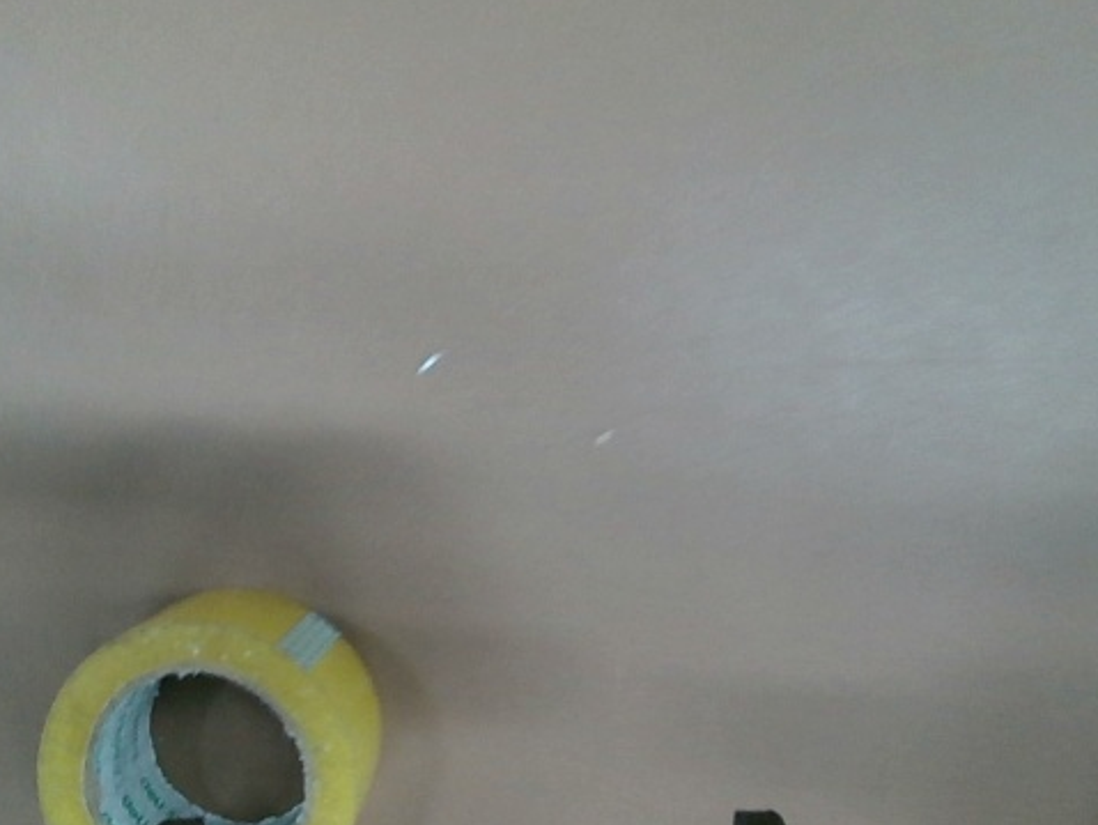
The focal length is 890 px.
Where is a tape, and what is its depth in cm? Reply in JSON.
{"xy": [104, 784], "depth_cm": 30.4}
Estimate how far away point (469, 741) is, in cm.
33.9
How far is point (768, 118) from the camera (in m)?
0.31
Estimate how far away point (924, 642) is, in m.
0.33
